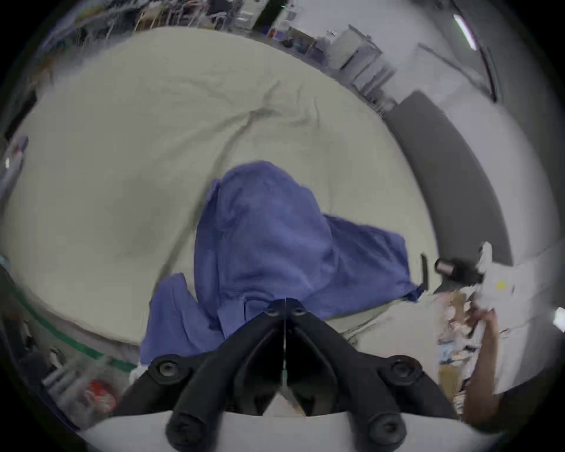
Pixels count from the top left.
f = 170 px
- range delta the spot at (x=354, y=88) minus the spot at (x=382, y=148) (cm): 374
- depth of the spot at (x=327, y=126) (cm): 43
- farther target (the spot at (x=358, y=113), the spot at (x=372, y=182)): spot at (x=358, y=113)
